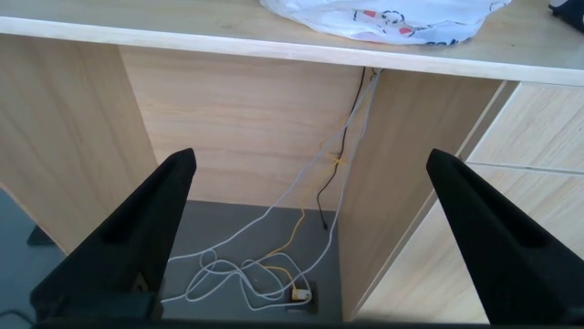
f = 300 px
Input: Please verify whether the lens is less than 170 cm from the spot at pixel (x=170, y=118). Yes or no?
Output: Yes.
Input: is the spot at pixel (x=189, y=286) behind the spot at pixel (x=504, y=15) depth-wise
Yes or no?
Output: Yes.
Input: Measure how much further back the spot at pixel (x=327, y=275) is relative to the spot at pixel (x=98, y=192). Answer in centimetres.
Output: 35.6
